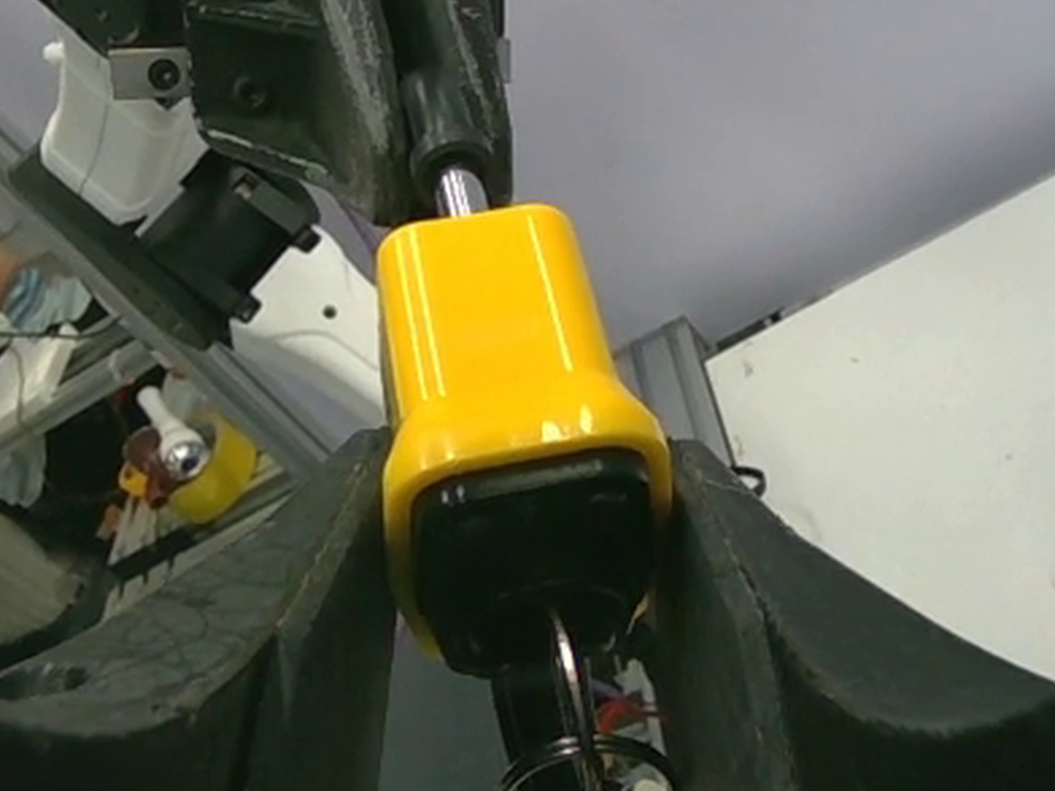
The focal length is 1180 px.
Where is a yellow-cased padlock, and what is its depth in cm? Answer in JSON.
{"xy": [530, 449], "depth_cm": 11.7}
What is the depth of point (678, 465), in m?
0.127
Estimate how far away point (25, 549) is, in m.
2.277
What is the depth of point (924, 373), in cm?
71.9
